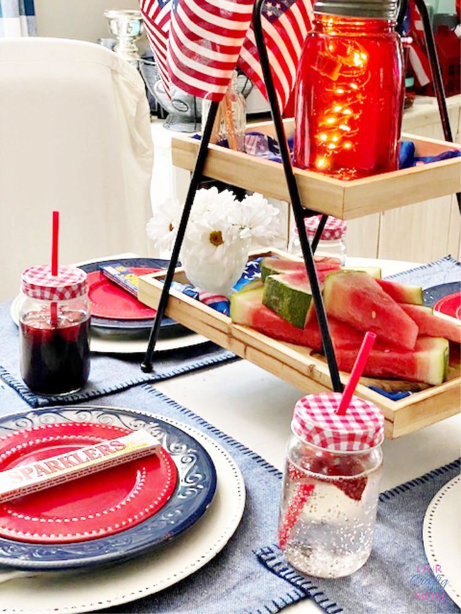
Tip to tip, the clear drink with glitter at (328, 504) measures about 0.15 m.
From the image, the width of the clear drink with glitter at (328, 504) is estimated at 0.08 m.
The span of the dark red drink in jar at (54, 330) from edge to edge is 0.07 m.
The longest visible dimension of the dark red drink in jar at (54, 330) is 0.13 m.
